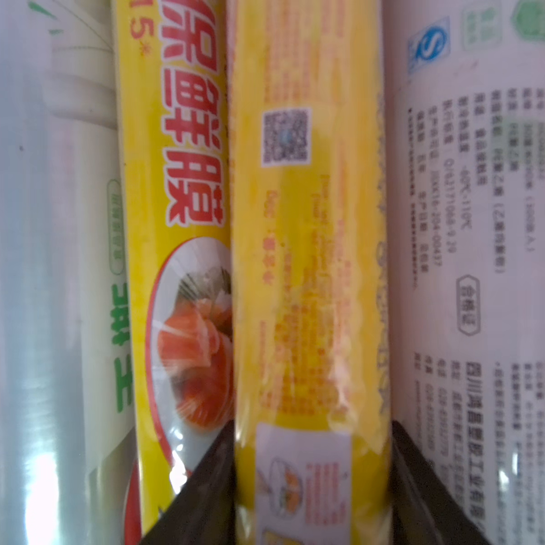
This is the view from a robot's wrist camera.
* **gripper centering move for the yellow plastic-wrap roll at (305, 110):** left: 0.001 m, then up: 0.087 m
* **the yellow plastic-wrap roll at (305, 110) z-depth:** 0.069 m
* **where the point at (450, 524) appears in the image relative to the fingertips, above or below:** below
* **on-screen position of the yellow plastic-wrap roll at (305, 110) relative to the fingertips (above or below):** above
